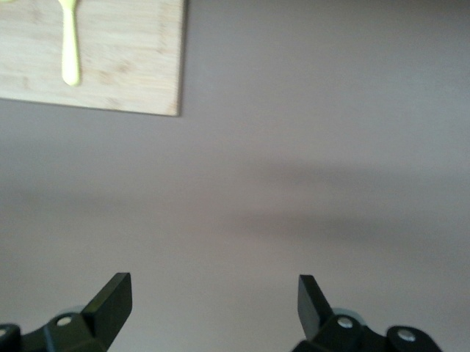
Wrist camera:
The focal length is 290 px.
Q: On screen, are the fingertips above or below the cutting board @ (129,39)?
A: below
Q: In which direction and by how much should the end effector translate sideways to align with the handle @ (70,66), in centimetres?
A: 23.8 cm left
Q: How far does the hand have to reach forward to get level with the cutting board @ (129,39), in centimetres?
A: approximately 28.4 cm
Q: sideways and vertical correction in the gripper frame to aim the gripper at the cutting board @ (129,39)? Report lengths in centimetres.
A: 14.5 cm left / 23.2 cm up
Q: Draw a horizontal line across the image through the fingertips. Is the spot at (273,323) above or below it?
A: below
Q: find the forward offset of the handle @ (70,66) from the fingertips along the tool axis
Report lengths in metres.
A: approximately 0.289 m
